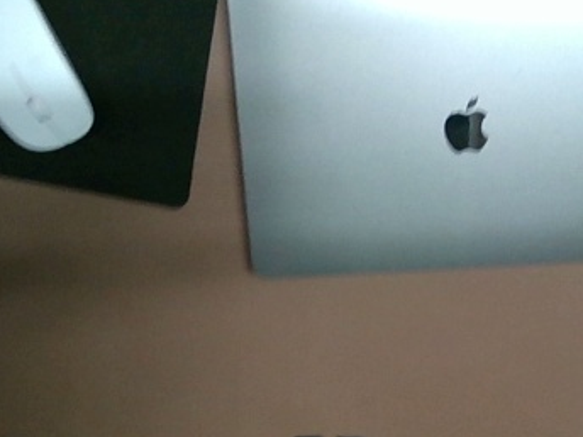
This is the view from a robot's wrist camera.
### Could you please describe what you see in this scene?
A closed silver laptop with a dark apple-shaped logo lies on a plain brownish surface. To its left, a white computer mouse rests on a black mouse pad, and both are partly cut off by the edge of the photo.

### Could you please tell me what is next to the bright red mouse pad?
The mouse pad is actually black rather than red, and a laptop is next to it.

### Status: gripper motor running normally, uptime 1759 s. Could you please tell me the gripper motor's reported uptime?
The reported gripper motor uptime is 1759 s.

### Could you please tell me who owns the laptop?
I'm sorry, but I can't tell who owns the laptop from this photo.

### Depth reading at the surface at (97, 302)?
Estimated at 493 mm.

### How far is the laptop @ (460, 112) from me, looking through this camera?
436 mm, roughly.

